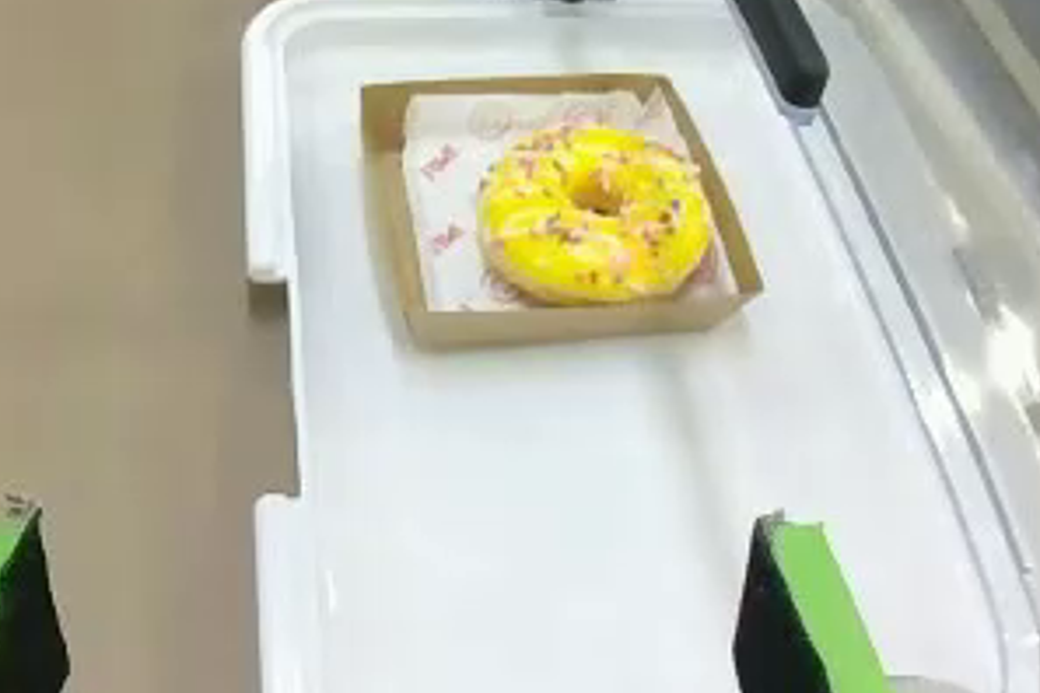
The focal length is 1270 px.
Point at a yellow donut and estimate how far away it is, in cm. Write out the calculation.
Location: (590, 215)
Opposite edges: (481, 215), (709, 215)
Apparent size = 709 - 481 = 228 px
Real size: about 9.1 cm
Distance from the camera = focal length * real size / apparent size = 1270 * 9.1 / 228 = 50.7 cm
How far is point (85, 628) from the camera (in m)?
0.400
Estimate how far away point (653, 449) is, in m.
0.451
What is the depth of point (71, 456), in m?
0.446
